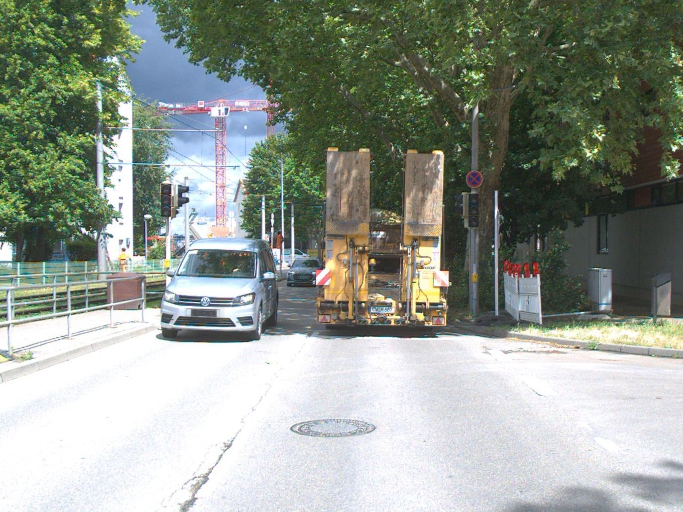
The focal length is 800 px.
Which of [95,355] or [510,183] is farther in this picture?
[510,183]

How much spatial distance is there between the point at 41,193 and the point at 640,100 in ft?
96.7

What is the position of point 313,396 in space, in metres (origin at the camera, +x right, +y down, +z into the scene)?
(-0.30, 1.46, 8.76)

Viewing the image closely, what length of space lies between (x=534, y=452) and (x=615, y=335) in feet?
27.4

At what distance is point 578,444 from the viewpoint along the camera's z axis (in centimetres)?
663

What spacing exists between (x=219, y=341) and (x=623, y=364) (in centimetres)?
677

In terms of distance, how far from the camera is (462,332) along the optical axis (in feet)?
53.5

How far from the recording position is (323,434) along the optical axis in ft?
23.0

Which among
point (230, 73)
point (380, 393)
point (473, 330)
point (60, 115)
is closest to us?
point (380, 393)

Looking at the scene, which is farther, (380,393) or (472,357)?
(472,357)

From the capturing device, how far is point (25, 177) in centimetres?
3765

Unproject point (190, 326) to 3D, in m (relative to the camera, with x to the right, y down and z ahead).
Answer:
(-2.79, 1.24, 15.06)

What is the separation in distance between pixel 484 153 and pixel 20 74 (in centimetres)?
2573

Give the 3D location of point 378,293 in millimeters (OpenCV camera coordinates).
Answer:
(726, 694, 15696)

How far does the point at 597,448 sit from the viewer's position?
21.2 feet

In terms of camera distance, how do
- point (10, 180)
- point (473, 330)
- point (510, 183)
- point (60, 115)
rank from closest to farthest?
point (473, 330)
point (510, 183)
point (10, 180)
point (60, 115)

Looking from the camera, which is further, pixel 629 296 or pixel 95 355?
pixel 629 296

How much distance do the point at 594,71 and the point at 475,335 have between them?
523 centimetres

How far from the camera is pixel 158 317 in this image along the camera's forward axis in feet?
60.7

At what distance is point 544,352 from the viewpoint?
1274 centimetres

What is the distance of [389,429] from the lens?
7072 millimetres

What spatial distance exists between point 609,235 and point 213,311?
21.6m

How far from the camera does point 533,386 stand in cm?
950
